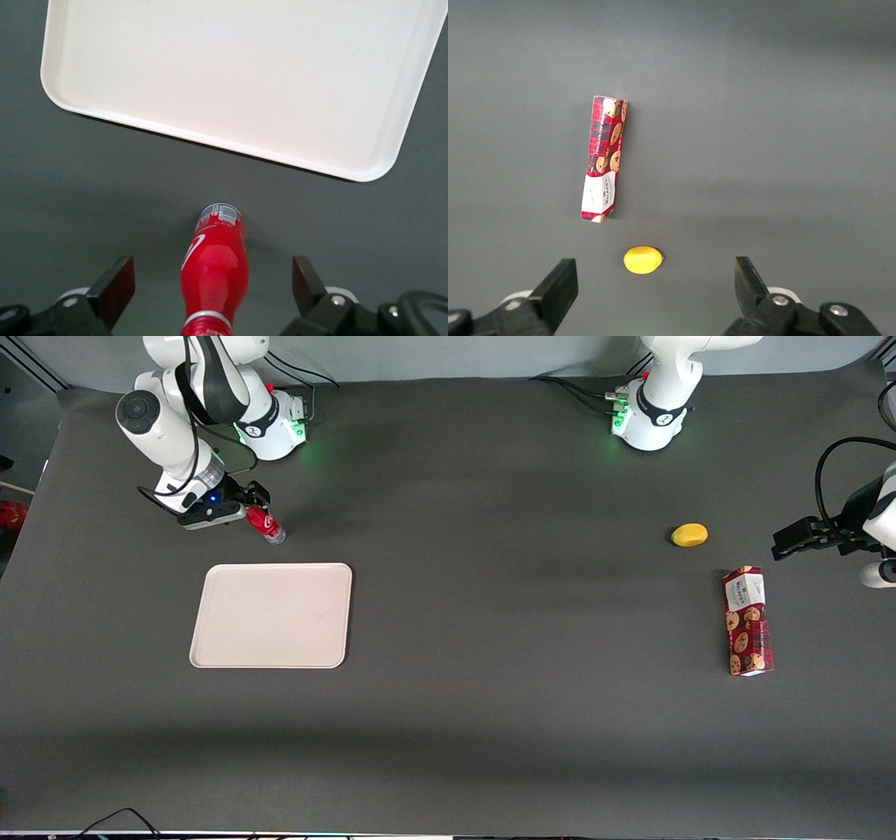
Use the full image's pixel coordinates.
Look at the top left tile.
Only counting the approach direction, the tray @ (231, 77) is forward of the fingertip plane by 14.3 cm.
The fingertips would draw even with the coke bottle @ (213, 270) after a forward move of 2.9 cm.
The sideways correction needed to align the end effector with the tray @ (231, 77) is 1.3 cm to the right.
